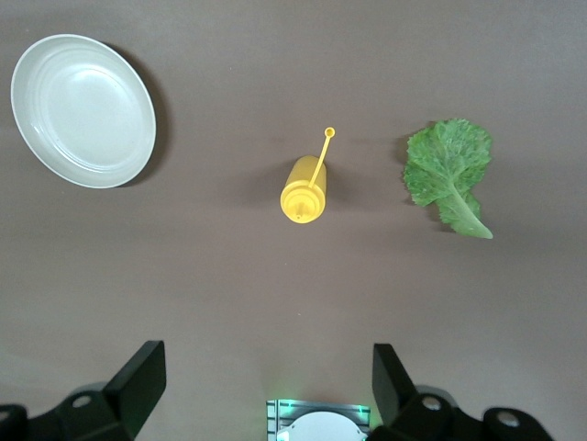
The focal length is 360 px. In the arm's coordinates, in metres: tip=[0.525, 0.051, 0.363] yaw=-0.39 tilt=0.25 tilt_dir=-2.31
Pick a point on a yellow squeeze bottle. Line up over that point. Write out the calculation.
Yellow squeeze bottle: at (302, 196)
Going straight down, the gripper lands at: (300, 210)
Offset right in the picture ~ 0.002 m
Offset up in the picture ~ 0.015 m
Picture right, in the arm's axes = (cos(yaw), sin(yaw)) = (cos(-0.39), sin(-0.39)) = (0.925, -0.380)
Picture up, in the arm's axes = (-sin(yaw), cos(yaw)) = (0.380, 0.925)
Move = offset right * picture right + offset up * picture up = 0.002 * (0.925, -0.380) + 0.015 * (0.380, 0.925) = (0.008, 0.013) m
New position = tip + move = (0.525, 0.051) + (0.008, 0.013) = (0.533, 0.064) m
Length of the move = sqrt(0.008**2 + 0.013**2) = 0.015 m
Lined up already (within 0.02 m)? 0.015 < 0.02, so yes
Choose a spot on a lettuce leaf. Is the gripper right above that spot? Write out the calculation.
Lettuce leaf: at (449, 175)
Going straight down, the gripper lands at: (300, 210)
Offset right in the picture ~ 0.190 m
Offset up in the picture ~ 0.010 m
Picture right, in the arm's axes = (cos(yaw), sin(yaw)) = (cos(-0.39), sin(-0.39)) = (0.925, -0.380)
Picture up, in the arm's axes = (-sin(yaw), cos(yaw)) = (0.380, 0.925)
Move = offset right * picture right + offset up * picture up = 0.190 * (0.925, -0.380) + 0.010 * (0.380, 0.925) = (0.180, -0.063) m
New position = tip + move = (0.525, 0.051) + (0.180, -0.063) = (0.705, -0.012) m
Length of the move = sqrt(0.180**2 + (-0.063)**2) = 0.191 m
Lined up (within 0.02 m)? 0.191 >= 0.02, so no
